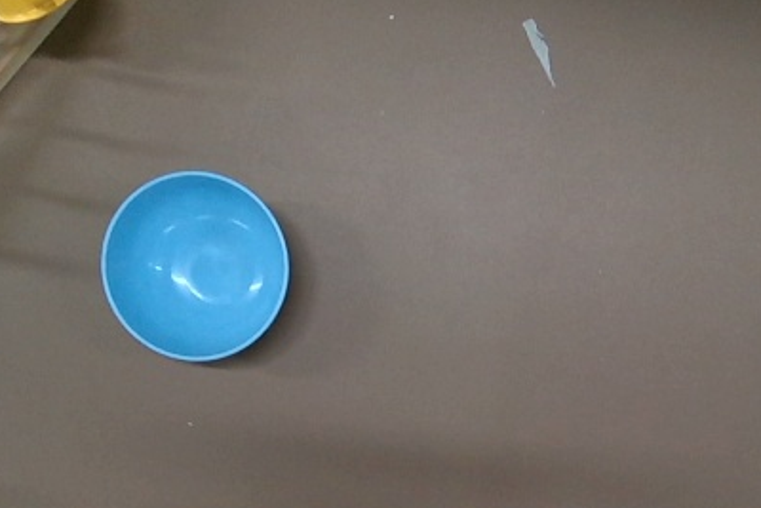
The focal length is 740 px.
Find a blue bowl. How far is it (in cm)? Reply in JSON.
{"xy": [193, 244], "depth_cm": 55.3}
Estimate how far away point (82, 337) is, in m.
0.58
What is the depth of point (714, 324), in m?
0.57
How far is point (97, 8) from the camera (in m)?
0.56
